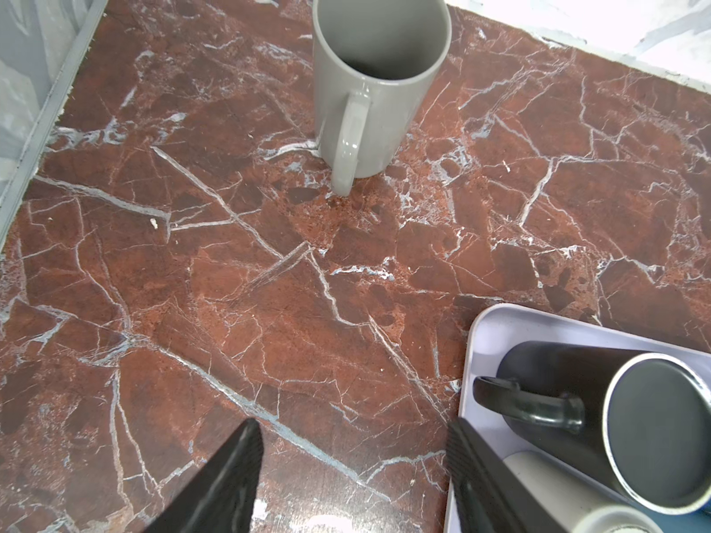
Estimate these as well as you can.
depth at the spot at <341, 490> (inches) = 9.1
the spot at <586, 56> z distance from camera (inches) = 13.2
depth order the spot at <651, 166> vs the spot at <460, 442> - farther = spot at <651, 166>
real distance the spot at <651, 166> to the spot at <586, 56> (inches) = 5.3
